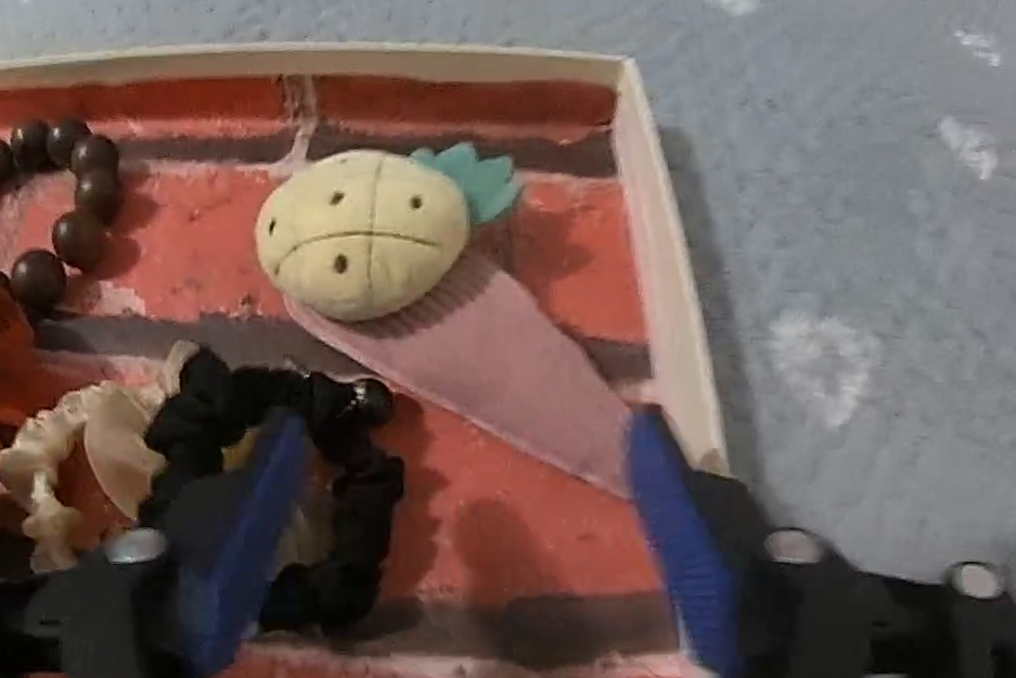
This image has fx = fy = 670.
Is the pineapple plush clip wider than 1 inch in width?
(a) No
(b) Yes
b
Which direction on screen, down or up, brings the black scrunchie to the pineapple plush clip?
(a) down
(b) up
b
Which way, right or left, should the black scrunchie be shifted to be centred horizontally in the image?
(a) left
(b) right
b
